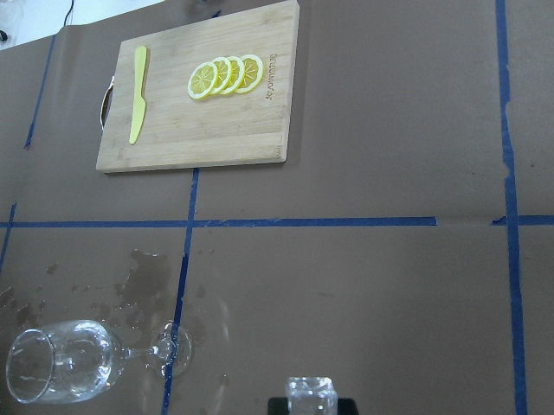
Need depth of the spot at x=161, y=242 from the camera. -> 57.7 centimetres
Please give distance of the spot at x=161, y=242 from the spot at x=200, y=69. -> 26.3 centimetres
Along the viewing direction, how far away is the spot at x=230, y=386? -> 48.0 centimetres
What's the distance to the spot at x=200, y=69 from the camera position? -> 59.8 centimetres
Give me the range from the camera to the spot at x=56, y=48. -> 80.5 centimetres
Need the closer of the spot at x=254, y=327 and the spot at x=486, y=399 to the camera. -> the spot at x=486, y=399
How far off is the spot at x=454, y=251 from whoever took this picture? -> 41.9 centimetres
